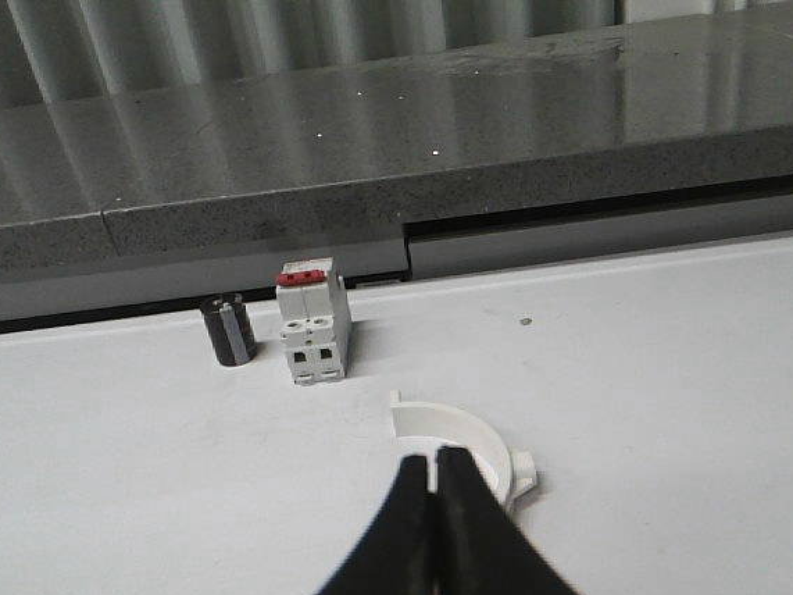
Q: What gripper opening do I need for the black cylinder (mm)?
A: 28 mm
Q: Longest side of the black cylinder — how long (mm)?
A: 51 mm
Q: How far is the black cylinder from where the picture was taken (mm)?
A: 474 mm
